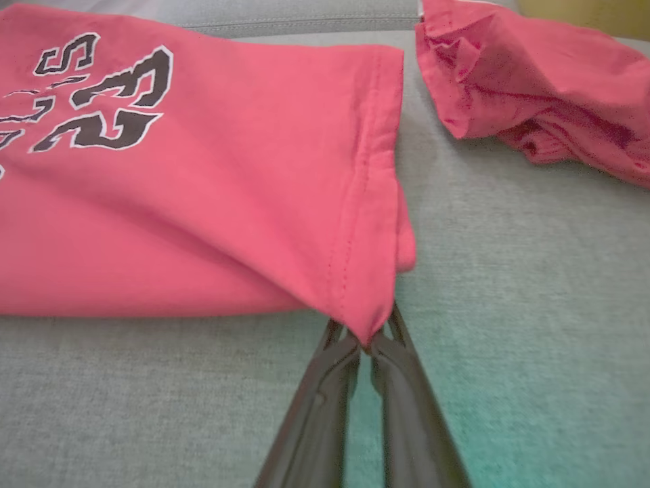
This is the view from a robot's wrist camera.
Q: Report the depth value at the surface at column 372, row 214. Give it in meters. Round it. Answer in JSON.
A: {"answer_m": 0.13}
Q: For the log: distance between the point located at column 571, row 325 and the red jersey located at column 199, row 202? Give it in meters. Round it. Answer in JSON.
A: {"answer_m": 0.16}
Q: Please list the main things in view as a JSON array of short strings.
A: ["red cloth with printed lettering", "bunched red cloth", "grey fabric surface", "dark gripper fingers"]
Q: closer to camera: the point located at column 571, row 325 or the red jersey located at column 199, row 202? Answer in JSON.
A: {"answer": "point located at column 571, row 325"}
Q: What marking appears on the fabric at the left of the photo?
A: Black lettering outlined in white
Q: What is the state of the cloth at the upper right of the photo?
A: It is bunched up and wrinkled.
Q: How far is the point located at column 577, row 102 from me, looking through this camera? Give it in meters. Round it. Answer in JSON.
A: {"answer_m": 0.14}
